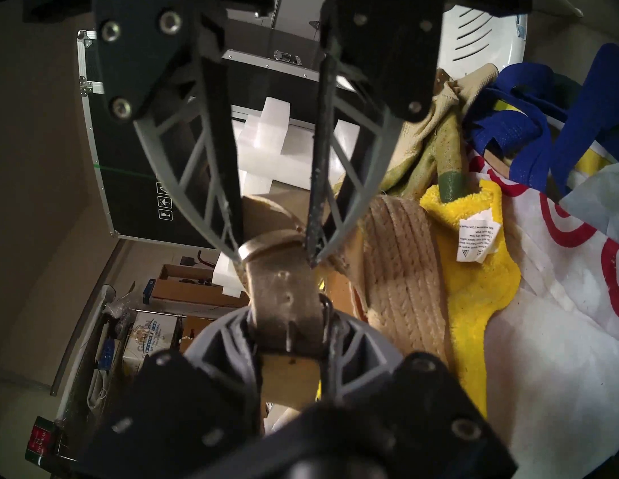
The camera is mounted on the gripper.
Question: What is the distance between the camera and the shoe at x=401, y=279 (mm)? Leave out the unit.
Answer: 146

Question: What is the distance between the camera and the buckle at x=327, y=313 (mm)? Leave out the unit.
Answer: 102

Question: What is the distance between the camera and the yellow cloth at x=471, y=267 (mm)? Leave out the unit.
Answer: 161

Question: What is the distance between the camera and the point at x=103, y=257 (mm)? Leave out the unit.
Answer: 2716

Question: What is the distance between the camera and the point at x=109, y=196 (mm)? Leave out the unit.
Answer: 1245

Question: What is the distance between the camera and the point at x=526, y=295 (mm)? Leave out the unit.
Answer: 133

